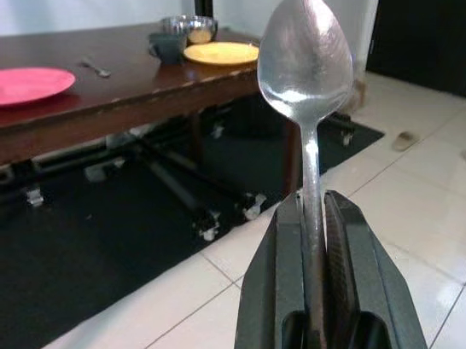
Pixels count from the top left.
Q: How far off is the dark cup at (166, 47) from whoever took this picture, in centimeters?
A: about 81.3 cm
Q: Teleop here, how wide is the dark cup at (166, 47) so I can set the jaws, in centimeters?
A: about 7.8 cm
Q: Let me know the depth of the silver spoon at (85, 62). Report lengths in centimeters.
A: about 78.9 cm
